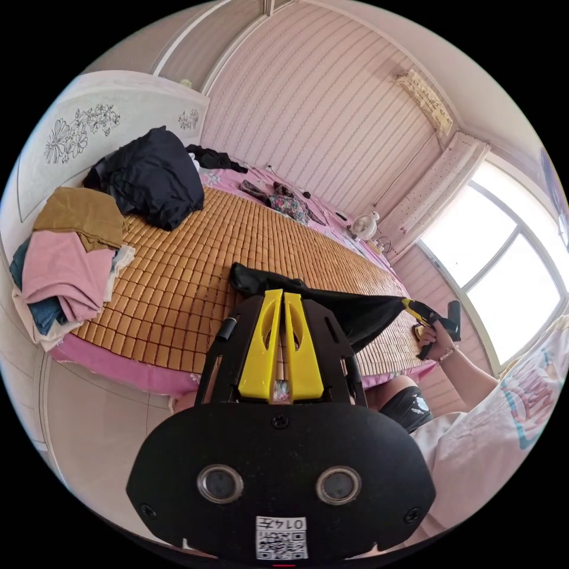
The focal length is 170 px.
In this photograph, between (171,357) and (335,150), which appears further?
(335,150)

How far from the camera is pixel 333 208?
1986 millimetres

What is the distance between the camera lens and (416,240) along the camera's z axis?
5.902ft

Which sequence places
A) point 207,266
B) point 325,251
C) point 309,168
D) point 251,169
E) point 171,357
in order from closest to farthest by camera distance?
1. point 171,357
2. point 207,266
3. point 325,251
4. point 251,169
5. point 309,168

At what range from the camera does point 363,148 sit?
149.7 centimetres

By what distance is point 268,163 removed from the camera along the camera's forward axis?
1660 millimetres

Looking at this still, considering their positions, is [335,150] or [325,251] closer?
[325,251]

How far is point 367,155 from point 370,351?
7.578 feet

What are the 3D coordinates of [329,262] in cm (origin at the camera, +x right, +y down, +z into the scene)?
(23.3, -15.0, 87.8)

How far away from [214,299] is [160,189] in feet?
1.455

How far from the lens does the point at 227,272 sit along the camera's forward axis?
1.557 feet

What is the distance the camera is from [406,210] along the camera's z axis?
78.75 inches

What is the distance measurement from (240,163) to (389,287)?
6.038ft

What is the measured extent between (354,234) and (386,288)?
25.73 inches

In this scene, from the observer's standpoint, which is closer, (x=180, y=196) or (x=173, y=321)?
(x=173, y=321)

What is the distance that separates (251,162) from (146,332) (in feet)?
6.920

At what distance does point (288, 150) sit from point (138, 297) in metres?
2.110

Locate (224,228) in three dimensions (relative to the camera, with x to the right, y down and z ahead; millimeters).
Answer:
(-245, -244, 603)

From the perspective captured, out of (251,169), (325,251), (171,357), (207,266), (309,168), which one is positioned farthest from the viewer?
(309,168)

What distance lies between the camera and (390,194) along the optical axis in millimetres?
1990

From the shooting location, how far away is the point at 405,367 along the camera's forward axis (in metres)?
0.644

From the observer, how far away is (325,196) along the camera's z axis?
2046 mm

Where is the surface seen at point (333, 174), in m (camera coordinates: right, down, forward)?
(0.603, -1.497, 1.801)
